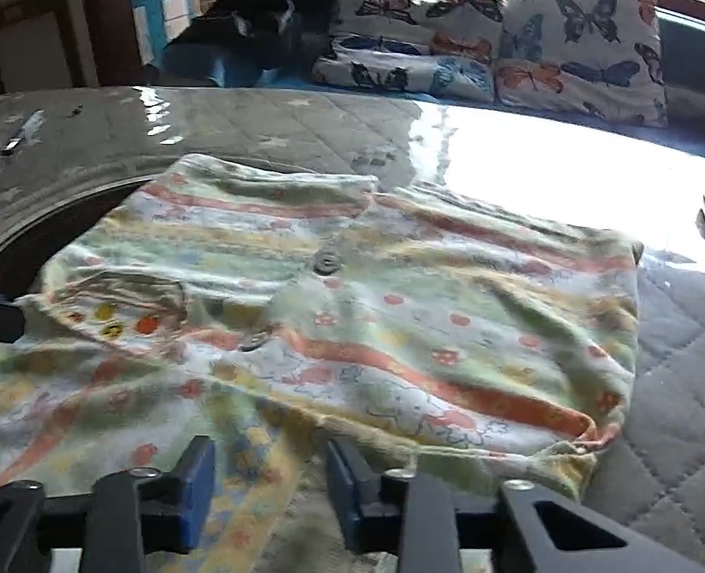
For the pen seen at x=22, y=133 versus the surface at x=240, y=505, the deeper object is the pen seen at x=22, y=133.
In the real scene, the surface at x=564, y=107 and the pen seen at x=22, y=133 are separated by 152.9 centimetres, point to point.
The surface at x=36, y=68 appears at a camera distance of 248.7 centimetres.
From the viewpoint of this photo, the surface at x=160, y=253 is 31.5 centimetres away.
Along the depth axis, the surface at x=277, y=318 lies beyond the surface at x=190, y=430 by 7.4 centimetres.
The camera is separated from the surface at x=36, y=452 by 17.8 centimetres.
